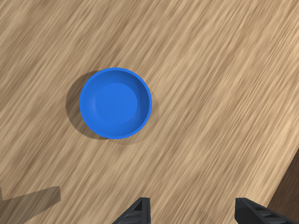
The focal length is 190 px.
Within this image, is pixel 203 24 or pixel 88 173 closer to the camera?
pixel 88 173

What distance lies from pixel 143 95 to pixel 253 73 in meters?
0.16

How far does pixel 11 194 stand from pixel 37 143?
6.0 cm

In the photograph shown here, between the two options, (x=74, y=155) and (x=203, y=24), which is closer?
(x=74, y=155)

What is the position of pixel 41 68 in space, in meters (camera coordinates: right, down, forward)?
(-0.117, -0.047, 0.204)

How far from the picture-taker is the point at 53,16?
8.08 inches

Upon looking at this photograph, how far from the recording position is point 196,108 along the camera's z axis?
9.53 inches

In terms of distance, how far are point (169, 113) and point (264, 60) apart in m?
0.15

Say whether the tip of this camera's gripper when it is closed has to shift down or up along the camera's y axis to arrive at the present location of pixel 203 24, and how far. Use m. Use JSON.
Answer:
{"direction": "up", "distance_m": 0.169}

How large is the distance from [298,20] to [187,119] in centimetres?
22.0

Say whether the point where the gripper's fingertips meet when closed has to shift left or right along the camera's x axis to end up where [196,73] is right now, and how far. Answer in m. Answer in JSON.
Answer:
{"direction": "right", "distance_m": 0.034}

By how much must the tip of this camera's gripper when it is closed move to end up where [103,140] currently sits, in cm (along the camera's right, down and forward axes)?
(-7.9, -2.4, 10.7)

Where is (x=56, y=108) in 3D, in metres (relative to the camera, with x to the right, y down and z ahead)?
(-0.103, -0.004, 0.209)

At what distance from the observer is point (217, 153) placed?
0.820 ft

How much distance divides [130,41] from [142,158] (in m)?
0.14

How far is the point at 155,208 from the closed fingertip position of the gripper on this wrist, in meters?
0.14

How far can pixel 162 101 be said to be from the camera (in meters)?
0.23

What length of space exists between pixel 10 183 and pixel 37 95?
3.88 inches

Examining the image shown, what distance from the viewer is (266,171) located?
0.27 metres

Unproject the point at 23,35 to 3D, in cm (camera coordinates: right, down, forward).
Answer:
(-13.3, -8.2, 20.0)

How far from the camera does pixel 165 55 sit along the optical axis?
0.23 meters

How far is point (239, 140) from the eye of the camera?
0.26 meters

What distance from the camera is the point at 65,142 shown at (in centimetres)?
21.1

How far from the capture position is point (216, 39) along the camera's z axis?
0.24 m

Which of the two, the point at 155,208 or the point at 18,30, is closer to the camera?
the point at 18,30
